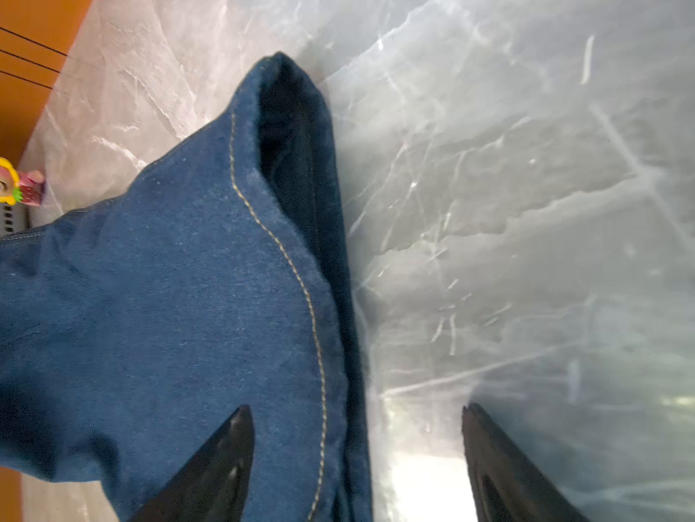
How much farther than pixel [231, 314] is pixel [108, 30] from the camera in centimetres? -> 13.3 cm
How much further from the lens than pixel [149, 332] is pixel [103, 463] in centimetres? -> 5.0 cm
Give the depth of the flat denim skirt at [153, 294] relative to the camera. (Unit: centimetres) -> 17.3 cm
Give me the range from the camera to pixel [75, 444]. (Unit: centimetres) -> 25.7 cm
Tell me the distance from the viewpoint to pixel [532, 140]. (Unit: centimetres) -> 8.5 cm
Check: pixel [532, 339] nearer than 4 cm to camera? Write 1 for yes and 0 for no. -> 0
